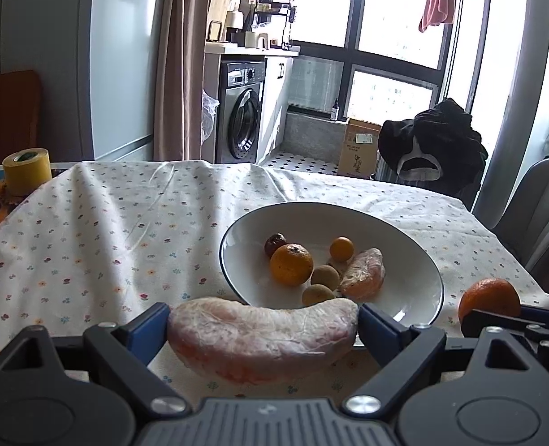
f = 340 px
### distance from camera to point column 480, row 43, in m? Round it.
I'd say 1.44 metres.

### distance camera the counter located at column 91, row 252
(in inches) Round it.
Around 12 inches.

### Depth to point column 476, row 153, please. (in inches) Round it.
It's about 42 inches away.

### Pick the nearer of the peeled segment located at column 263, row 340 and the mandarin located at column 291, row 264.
Pretty sure it's the peeled segment.

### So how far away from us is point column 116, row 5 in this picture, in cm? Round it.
It's about 75 centimetres away.

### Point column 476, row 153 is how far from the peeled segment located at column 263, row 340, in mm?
Approximately 1255 millimetres.

